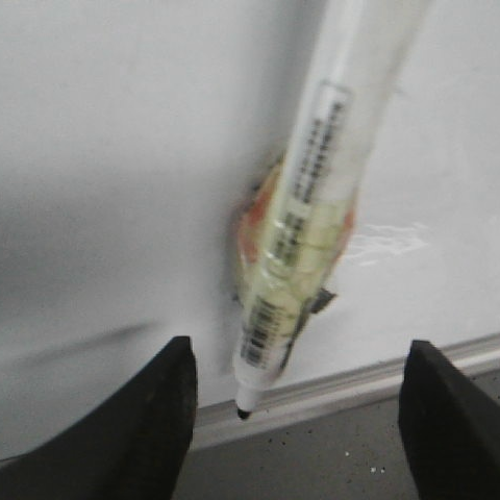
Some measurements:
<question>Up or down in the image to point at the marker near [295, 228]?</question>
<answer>up</answer>
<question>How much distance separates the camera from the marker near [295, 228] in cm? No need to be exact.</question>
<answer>11</answer>
